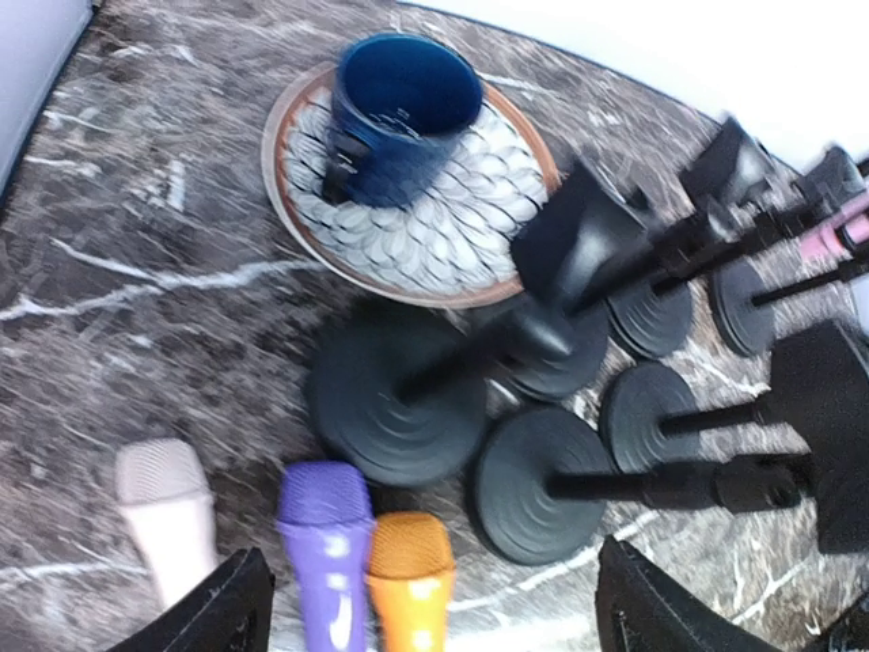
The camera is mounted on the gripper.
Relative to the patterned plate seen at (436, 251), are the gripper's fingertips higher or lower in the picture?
lower
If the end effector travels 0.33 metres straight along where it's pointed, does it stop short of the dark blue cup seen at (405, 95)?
no
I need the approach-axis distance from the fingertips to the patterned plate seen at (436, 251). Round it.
0.24 metres
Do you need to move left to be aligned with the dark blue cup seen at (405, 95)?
yes
